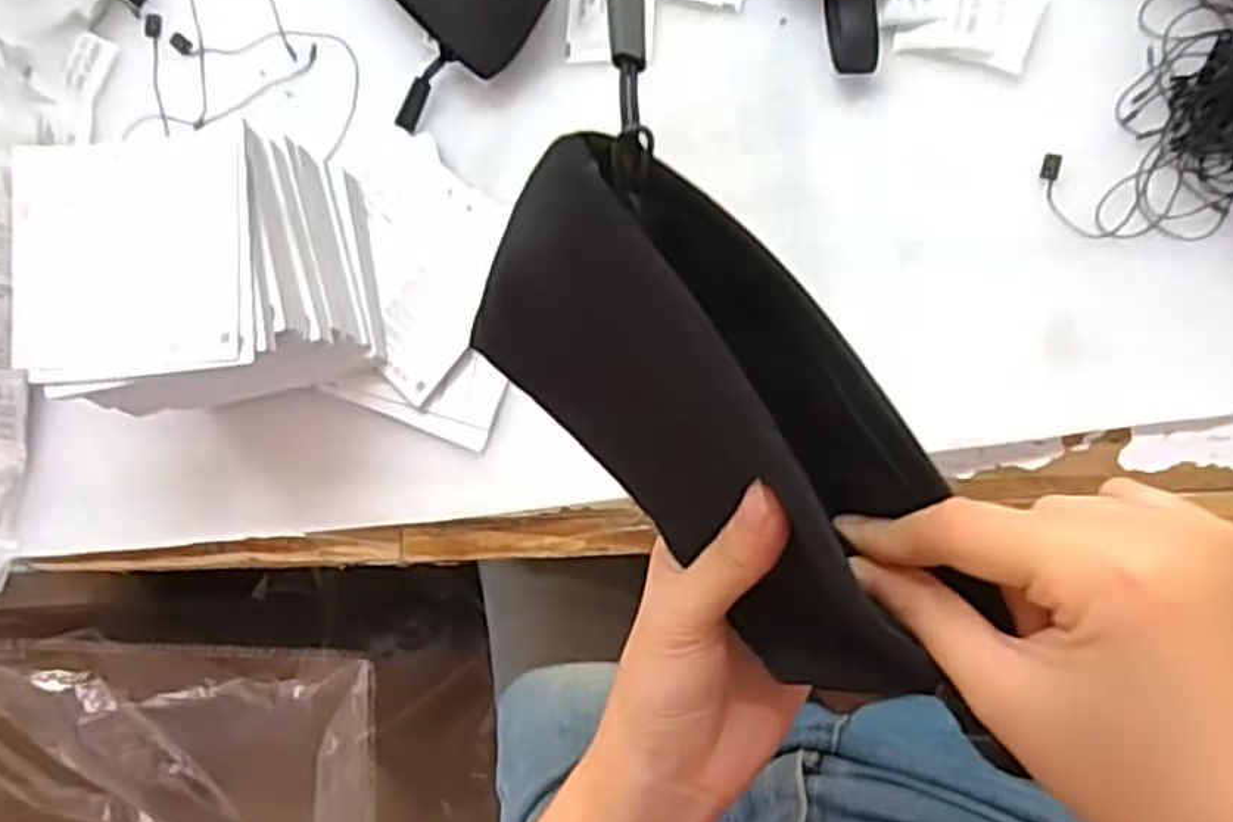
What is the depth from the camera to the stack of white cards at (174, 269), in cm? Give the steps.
Edges: (10, 272), (376, 272)
Physical size across the view ≈ 16.0 cm
Apparent size = 376 - 10 = 366 px
Focal length ≈ 920 px
Depth = focal length · physical size / apparent size = 920 · 16.0 / 366 = 40.2 cm
